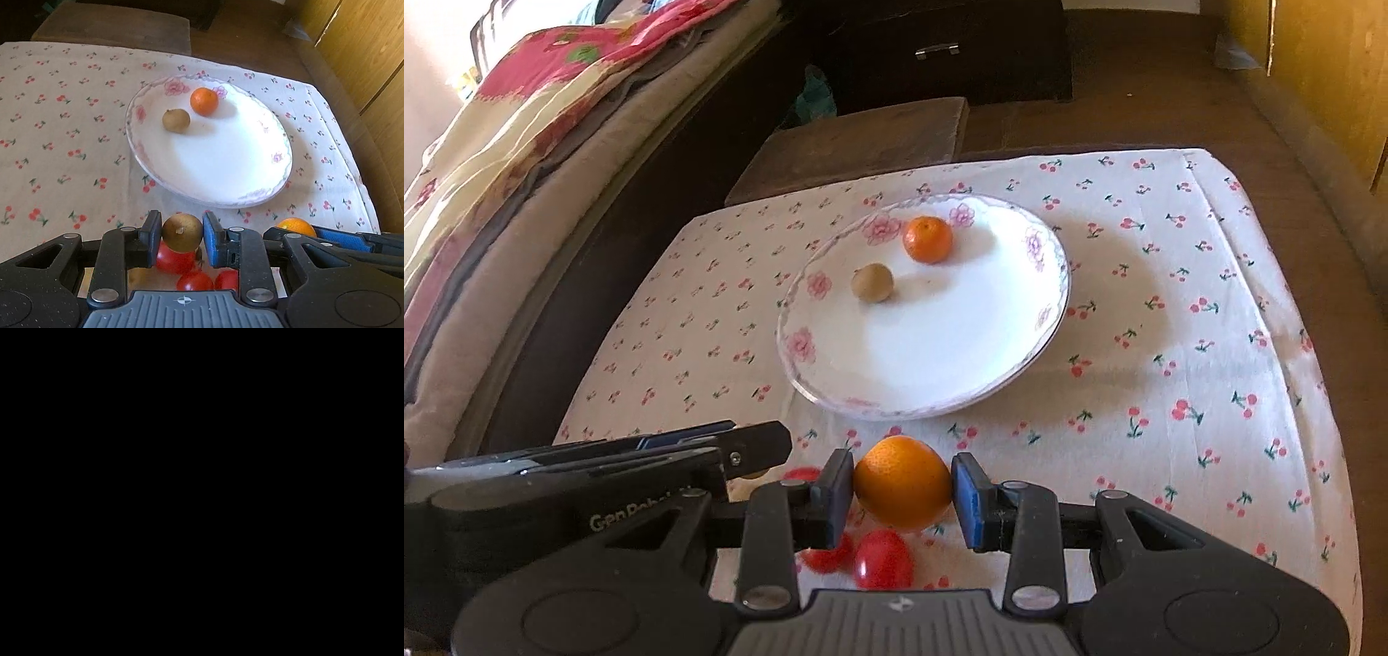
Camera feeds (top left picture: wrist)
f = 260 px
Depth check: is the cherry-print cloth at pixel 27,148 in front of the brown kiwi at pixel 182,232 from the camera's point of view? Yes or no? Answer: no
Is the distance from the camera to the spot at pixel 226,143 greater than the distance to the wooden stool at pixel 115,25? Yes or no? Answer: no
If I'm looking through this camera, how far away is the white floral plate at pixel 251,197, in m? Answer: I'd say 0.247m.
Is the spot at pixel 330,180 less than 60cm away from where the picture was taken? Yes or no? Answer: yes
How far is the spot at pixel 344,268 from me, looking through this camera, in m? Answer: Maybe 0.067m.
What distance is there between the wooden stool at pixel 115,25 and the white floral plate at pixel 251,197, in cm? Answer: Around 37.6cm.
